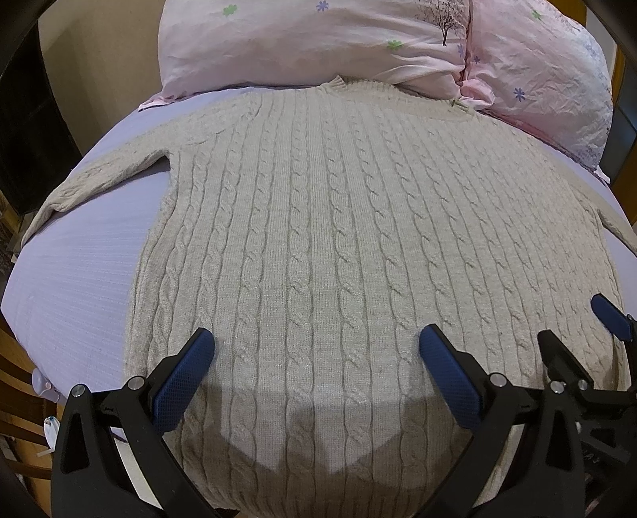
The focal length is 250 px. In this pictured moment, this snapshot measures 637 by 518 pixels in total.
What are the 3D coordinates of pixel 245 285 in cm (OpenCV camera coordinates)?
(-3.8, 1.4, 12.5)

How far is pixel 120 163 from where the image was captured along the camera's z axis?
20.4cm

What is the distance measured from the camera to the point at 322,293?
0.123m

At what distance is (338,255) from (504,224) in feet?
0.449

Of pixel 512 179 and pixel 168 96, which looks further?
pixel 168 96

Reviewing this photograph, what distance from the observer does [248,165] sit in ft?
0.599

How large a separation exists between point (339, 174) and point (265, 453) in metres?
0.178

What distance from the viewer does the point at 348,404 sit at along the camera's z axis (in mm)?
94

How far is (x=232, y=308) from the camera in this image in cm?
11.8

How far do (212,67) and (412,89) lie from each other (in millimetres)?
304

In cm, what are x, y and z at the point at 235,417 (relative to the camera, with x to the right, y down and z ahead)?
(-3.7, 7.0, 8.9)

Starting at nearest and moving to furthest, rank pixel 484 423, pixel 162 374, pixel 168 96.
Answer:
pixel 484 423 → pixel 162 374 → pixel 168 96

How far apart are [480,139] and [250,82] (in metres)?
0.330

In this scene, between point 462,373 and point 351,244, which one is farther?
point 351,244

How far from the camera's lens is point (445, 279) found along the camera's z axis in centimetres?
12.6

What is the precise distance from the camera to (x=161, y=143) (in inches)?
8.23

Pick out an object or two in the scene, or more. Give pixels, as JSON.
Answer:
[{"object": "lavender bed sheet", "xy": [78, 271]}, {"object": "cream cable-knit sweater", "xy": [338, 239]}]

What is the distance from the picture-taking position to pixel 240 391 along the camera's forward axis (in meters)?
0.096
